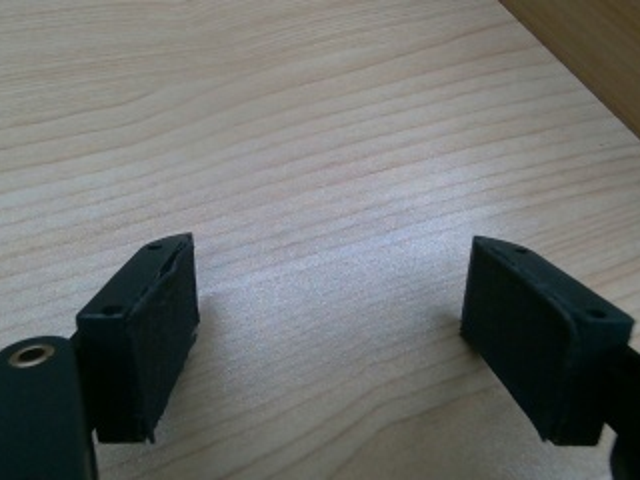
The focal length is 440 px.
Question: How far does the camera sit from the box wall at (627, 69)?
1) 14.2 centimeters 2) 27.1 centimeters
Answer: 1)

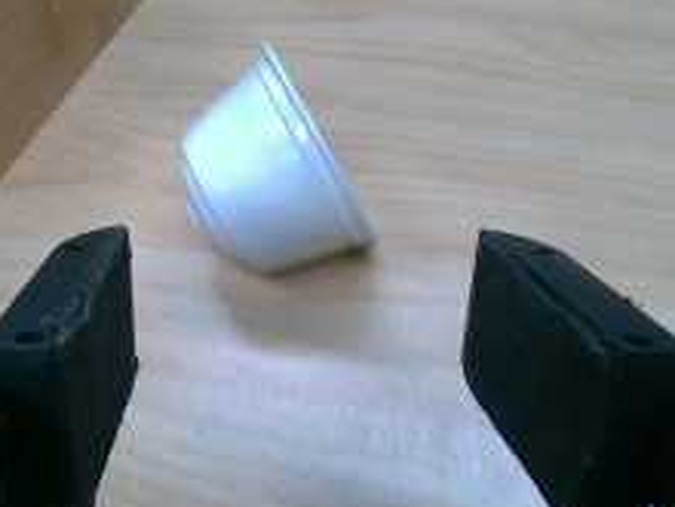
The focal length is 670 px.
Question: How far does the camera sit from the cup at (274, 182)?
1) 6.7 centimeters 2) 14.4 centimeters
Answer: 2)

